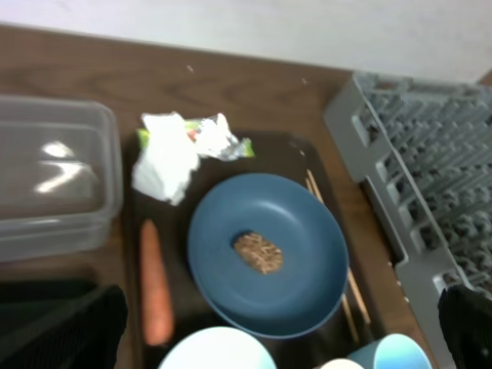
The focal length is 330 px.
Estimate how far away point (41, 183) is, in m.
0.367
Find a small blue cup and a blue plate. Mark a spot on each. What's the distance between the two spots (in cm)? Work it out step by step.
Small blue cup: pixel (396, 353), depth ≈ 37.4 cm
Blue plate: pixel (277, 303), depth ≈ 40.9 cm
Gap in the image plane ≈ 14.2 cm
Depth gap = 40.9 − 37.4 = 3.5 cm
Distance = √(gap in the image plane² + depth gap²) = √(14.2² + 3.5²) = 14.6 cm
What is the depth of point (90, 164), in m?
0.390
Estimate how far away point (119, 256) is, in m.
0.366
